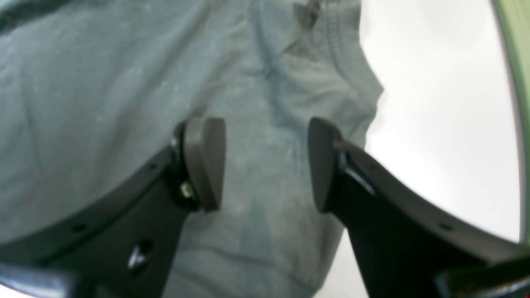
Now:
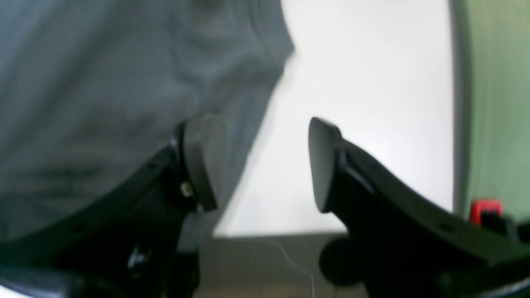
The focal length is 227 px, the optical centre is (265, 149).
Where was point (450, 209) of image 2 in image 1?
hidden
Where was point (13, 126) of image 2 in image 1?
[96, 200]
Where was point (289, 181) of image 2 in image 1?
hidden
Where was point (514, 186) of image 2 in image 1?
out of view
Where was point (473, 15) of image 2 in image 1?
out of view
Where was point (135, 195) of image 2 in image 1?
on the gripper
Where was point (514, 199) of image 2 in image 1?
out of view
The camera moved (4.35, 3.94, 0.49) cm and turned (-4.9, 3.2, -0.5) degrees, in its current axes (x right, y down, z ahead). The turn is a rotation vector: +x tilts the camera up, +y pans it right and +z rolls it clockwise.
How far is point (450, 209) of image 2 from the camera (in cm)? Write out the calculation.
Match in image 1: hidden, so can't triangulate
Depth ≈ 20.0 cm
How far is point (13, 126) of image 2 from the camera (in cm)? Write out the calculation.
Match in image 1: (96, 200)
Lens distortion: too large to triangulate
Depth ≈ 15.9 cm
